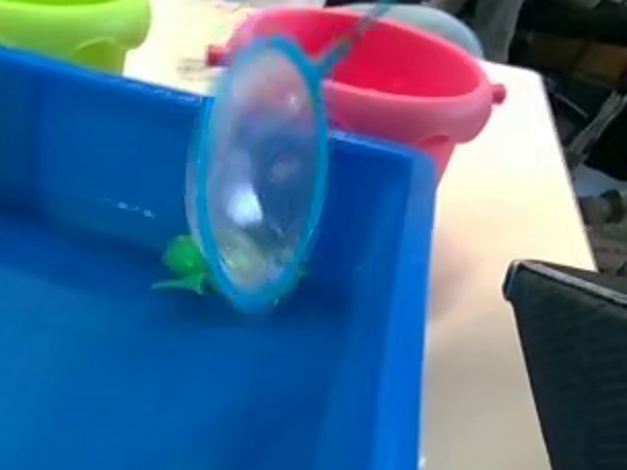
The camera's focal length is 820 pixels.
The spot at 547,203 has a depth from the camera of 0.518 m.
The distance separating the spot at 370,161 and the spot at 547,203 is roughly 0.225 m.
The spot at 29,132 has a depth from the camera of 0.342 m.
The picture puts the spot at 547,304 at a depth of 0.094 m.
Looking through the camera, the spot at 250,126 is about 0.232 m away.
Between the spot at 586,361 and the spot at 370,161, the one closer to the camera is the spot at 586,361.
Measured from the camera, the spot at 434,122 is 0.363 m away.
